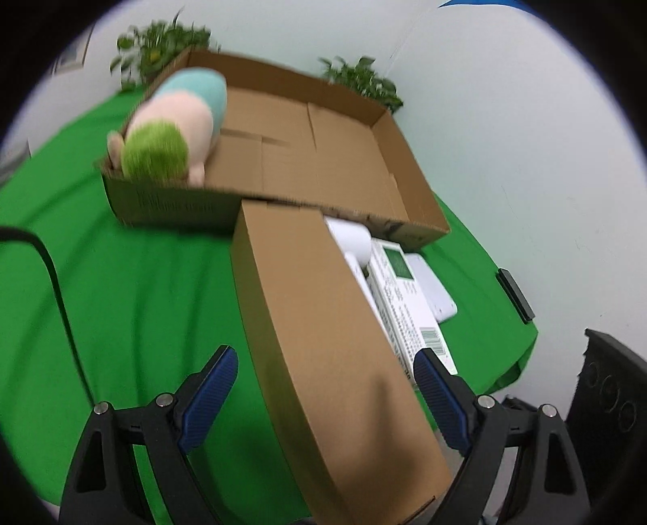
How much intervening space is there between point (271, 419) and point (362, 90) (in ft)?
3.884

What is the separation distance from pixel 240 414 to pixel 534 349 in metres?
0.681

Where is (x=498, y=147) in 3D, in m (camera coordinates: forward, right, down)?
(0.534, 0.521, -0.403)

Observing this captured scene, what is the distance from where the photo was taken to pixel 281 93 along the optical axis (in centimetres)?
35.9

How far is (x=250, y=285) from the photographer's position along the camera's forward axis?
0.537 feet

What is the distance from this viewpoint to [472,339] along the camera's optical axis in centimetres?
30.9

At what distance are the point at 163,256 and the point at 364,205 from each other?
11.03 inches

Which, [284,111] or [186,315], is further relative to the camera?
[284,111]

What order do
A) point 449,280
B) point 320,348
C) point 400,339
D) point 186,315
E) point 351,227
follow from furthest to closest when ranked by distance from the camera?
point 449,280 > point 351,227 > point 400,339 > point 186,315 > point 320,348

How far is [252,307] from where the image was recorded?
0.521 feet

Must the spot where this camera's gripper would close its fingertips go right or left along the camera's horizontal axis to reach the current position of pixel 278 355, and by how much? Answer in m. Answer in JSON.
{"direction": "left", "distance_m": 0.026}

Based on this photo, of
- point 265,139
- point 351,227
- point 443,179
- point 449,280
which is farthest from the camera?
point 443,179

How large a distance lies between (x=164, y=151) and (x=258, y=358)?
165mm

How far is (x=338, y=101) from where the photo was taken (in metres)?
0.399

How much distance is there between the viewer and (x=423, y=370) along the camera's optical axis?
0.313 ft

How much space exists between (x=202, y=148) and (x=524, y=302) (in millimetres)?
700

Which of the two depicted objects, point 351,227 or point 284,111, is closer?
point 351,227

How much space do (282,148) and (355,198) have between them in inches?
5.31

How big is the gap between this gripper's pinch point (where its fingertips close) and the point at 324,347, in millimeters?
3

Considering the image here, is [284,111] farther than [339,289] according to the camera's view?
Yes

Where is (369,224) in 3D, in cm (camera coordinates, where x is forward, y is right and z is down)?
(26.7, 4.7, -6.2)

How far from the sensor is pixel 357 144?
0.419 m

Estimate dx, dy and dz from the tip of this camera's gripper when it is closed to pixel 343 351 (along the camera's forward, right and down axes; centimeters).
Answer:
(0.4, 1.0, 0.6)

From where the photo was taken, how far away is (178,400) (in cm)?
7.3

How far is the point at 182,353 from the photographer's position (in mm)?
145

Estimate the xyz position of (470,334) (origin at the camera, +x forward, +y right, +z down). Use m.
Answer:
(0.315, 0.213, 0.080)

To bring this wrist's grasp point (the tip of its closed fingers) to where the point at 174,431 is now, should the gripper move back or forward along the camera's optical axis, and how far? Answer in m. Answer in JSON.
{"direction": "back", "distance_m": 0.070}
